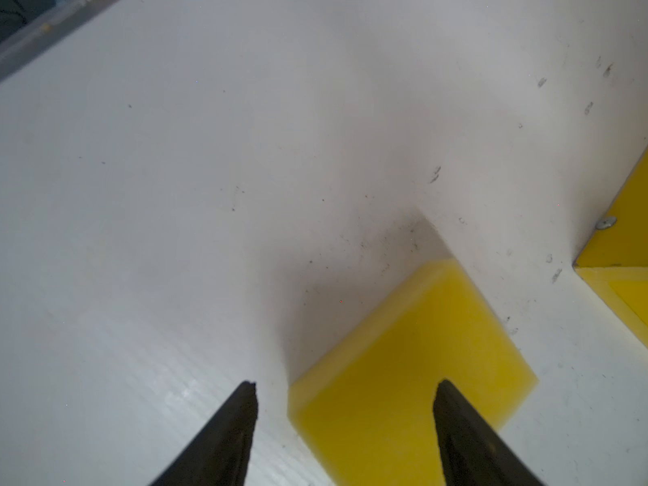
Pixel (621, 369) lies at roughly 16.1 cm from the camera.
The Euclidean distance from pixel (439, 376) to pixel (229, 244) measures 11.7 cm.
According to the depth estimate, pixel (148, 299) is 13.9 cm from the camera.
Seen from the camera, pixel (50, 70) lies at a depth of 14.6 cm.
